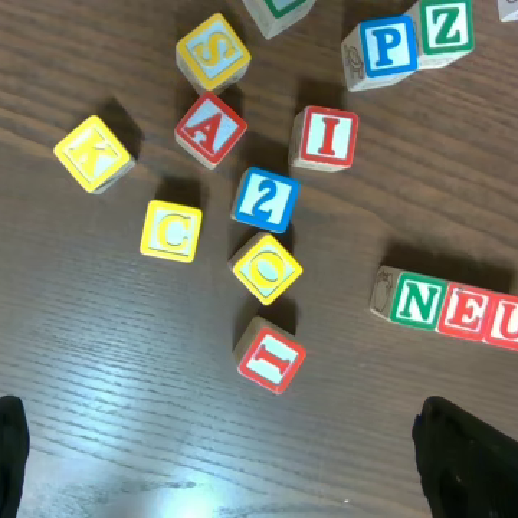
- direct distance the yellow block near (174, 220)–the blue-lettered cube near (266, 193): 2.0 inches
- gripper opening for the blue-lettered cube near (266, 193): 1.2 inches
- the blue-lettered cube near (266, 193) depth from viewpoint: 10.0 inches
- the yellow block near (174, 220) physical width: 1.2 inches
